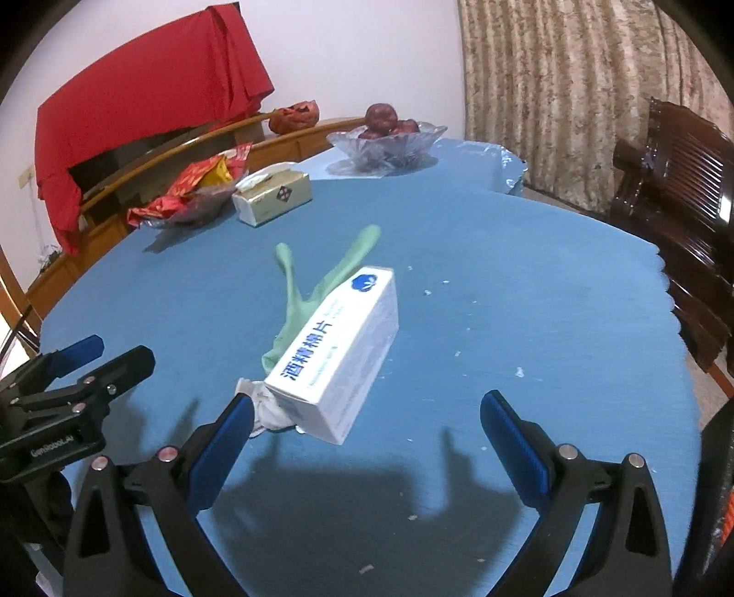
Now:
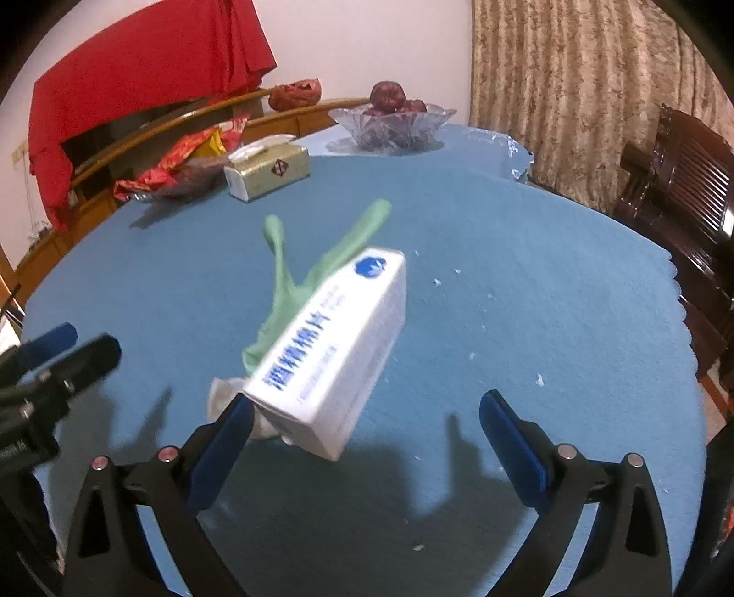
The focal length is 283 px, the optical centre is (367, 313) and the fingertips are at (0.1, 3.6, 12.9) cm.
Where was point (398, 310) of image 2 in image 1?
[391, 318]
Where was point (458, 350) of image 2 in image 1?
[445, 350]
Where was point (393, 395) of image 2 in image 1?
[389, 389]
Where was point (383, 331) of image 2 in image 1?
[377, 335]
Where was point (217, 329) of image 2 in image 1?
[236, 341]
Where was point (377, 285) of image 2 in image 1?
[370, 297]
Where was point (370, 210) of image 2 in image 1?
[363, 235]
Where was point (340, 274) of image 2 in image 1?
[339, 289]
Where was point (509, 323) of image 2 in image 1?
[492, 324]
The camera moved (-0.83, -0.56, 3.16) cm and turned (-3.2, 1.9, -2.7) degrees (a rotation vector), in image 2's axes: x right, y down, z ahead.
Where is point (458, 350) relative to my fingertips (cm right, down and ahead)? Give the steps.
Match in image 1: (445, 350)
Lens distortion: small
Corrected for the turn = (445, 350) rotated by (3.2, -1.9, 2.7) degrees = (433, 337)
Shift in x = 433 - 458 = -25 px
Pixels from centre = 433 - 367 = 66 px
Depth = (focal length × move right - pixels from centre × move ahead) / shift = (283 × (-0.83) - 66 × 3.16) / (-25) = (-234.89 - 208.56) / (-25) = -443.45 / (-25) = 17.7 cm
Right of the camera ≈ 6.0 cm
Down from the camera ≈ 2.4 cm
Offset = (right, down, depth) - fingertips = (6.0, 2.4, 17.7) - (0.1, 3.6, 12.9) = (5.9, -1.2, 4.8) cm
Between the fingers? no
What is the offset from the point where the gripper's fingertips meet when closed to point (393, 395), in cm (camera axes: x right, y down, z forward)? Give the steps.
Match in image 1: (389, 389)
Lens distortion: small
Corrected for the turn = (389, 389) rotated by (3.2, -1.9, 2.7) degrees = (376, 373)
Shift in y = 373 - 395 = -22 px
Pixels from centre = 373 - 313 = 60 px
Depth = (focal length × move down - pixels from centre × move ahead) / shift = (283 × (-0.56) - 60 × 3.16) / (-22) = (-158.48 - 189.6) / (-22) = -348.08 / (-22) = 15.8 cm
Right of the camera = (x - centre x) × depth / focal length = (393 - 367) × 15.8 / 283 = 1.5 cm
Down from the camera = (y - centre y) × depth / focal length = (395 - 313) × 15.8 / 283 = 4.6 cm
Offset = (right, down, depth) - fingertips = (1.5, 4.6, 15.8) - (0.1, 3.6, 12.9) = (1.4, 1.0, 2.9) cm
Between the fingers? no
